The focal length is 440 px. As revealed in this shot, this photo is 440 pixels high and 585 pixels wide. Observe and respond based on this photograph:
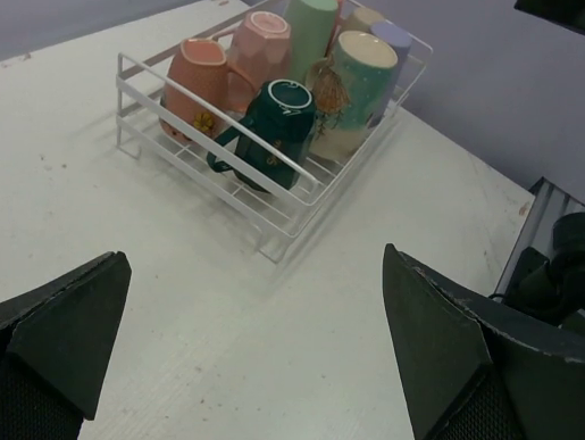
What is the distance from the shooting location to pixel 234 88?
20.82 inches

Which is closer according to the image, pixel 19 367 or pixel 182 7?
pixel 19 367

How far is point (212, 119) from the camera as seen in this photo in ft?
1.677

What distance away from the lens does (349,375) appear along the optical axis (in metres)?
0.460

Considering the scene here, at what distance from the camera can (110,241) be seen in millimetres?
465

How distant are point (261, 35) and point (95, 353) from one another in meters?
0.470

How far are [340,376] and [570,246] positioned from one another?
0.942ft

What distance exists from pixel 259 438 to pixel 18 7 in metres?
0.641

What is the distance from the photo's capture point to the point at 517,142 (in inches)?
30.98

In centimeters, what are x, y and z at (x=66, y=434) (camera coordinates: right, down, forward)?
(-5.7, 5.4, 10.9)

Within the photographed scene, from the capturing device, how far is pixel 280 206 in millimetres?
571

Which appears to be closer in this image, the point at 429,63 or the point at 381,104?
the point at 381,104

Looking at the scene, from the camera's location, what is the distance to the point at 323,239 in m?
0.561

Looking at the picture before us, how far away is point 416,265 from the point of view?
0.416ft

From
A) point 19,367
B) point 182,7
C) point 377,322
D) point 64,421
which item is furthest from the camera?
point 182,7

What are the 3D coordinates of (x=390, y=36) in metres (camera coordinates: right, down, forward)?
(0.127, -0.237, 0.572)

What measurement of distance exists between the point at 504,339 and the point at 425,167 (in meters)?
0.677

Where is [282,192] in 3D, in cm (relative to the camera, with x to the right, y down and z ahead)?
(-1.0, -2.7, 44.4)

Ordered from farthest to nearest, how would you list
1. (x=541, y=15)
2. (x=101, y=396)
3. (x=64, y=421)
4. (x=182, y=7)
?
(x=182, y=7) → (x=541, y=15) → (x=101, y=396) → (x=64, y=421)

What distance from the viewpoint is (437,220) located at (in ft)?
2.144

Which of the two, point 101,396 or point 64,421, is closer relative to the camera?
point 64,421

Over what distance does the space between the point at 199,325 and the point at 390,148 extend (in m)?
0.439

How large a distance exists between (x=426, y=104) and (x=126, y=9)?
1.881 feet
